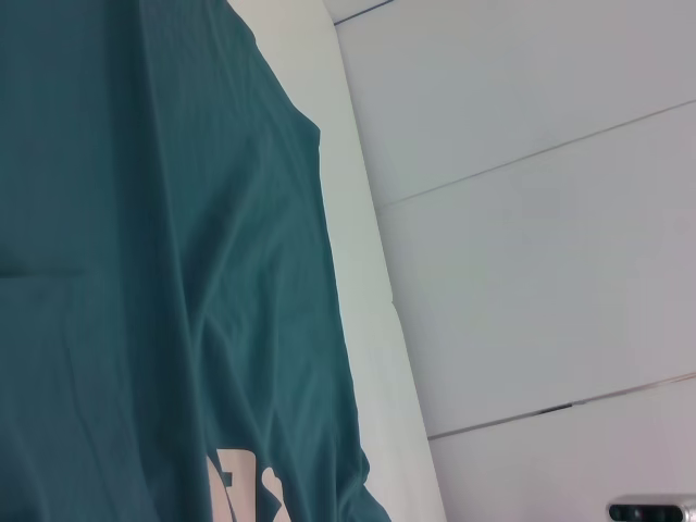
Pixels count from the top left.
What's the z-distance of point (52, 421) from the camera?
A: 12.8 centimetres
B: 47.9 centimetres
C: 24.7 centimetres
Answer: C
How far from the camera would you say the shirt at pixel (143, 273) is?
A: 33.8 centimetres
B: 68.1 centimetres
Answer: A
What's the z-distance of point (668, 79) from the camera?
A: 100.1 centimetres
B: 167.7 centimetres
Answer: A
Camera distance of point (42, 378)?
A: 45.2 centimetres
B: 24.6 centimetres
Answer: B
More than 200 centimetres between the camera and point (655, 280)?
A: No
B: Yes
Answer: A
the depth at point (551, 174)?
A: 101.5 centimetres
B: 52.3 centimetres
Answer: A
